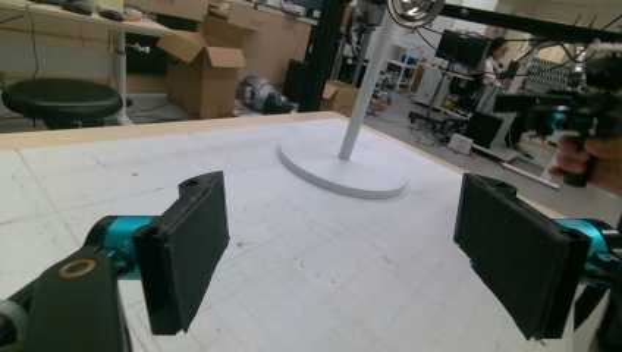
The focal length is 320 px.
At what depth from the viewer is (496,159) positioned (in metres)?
3.189

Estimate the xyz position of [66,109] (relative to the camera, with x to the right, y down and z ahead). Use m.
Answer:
(-0.739, -0.198, 0.957)

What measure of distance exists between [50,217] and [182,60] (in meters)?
2.146

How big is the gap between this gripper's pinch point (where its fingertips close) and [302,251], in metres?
0.198

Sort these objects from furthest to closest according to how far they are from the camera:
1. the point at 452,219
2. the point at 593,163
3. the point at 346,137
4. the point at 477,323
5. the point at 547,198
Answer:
the point at 547,198, the point at 346,137, the point at 452,219, the point at 593,163, the point at 477,323

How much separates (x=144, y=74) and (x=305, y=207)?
2.354 meters

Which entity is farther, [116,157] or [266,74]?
[266,74]

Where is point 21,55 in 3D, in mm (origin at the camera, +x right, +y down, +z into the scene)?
(-1304, -539, 1427)

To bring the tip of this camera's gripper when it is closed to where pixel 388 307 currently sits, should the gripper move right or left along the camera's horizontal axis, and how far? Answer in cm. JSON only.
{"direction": "right", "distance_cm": 5.3}

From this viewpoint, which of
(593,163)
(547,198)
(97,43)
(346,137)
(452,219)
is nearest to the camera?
(593,163)

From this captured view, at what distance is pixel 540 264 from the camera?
0.067 m

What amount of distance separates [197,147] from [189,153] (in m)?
0.023

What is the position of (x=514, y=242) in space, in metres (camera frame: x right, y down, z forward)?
(0.049, 0.016, 0.075)

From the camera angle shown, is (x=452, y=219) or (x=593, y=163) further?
(x=452, y=219)

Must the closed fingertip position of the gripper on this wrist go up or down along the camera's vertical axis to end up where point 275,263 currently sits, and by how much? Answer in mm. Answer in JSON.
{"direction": "down", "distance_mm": 70}

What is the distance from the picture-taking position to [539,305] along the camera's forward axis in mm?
66

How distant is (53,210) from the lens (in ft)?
0.880

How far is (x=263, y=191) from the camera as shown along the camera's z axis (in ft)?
1.239

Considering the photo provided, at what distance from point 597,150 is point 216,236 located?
0.415 metres

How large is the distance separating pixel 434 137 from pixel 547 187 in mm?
1110

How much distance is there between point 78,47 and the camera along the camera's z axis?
1.578m

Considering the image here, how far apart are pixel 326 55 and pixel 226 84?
0.981m

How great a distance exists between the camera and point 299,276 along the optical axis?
0.879ft

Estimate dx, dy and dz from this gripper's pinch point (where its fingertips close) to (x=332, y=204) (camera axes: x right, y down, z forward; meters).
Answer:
(0.017, 0.030, 0.276)

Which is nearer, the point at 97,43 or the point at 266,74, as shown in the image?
the point at 97,43

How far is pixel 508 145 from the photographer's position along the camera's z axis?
3534mm

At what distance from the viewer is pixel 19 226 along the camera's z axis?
0.244 meters
